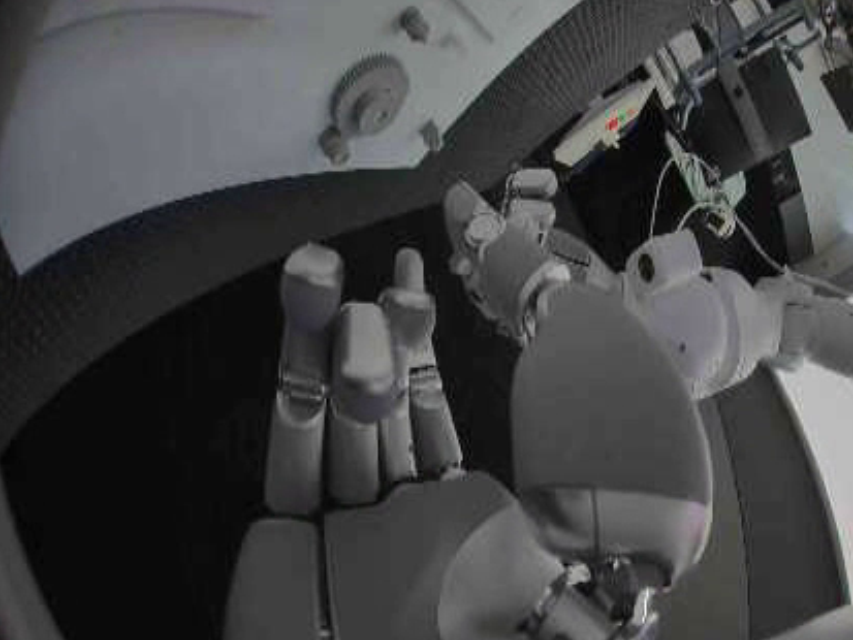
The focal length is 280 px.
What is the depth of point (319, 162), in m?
0.201
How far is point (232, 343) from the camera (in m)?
0.436
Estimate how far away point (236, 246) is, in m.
0.210
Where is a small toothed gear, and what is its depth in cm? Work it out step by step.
Pixel: (370, 93)
Edges: (347, 134), (392, 55)
Span in the image = sqrt((392 - 347)^2 + (134 - 55)^2) = 91 px
Physical span ≈ 5.5 cm
Distance = focal length * physical span / span in the image = 280 * 5.5 / 91 = 16.9 cm
